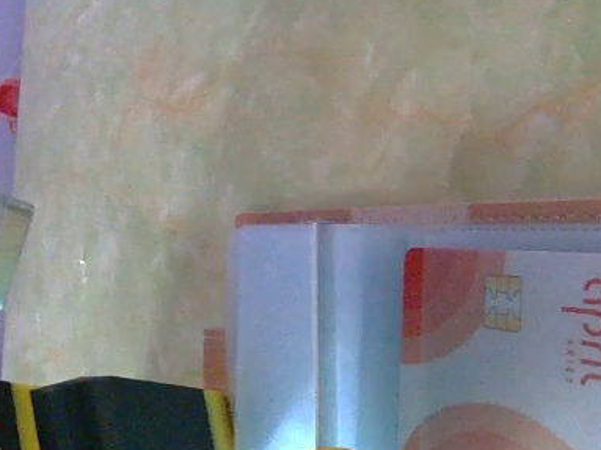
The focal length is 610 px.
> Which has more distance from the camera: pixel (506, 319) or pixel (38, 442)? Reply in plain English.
Pixel (38, 442).
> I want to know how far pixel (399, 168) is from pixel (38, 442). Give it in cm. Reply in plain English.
Somewhere around 12.9 centimetres.
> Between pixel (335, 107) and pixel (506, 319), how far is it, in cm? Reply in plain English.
Just about 8.8 centimetres.
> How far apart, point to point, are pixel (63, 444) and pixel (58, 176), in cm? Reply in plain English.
Looks like 27.0 centimetres.
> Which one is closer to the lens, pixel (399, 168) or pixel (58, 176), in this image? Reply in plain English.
I'd say pixel (399, 168).
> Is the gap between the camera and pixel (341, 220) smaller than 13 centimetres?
No.
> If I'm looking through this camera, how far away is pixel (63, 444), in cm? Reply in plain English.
16.7 centimetres or so.
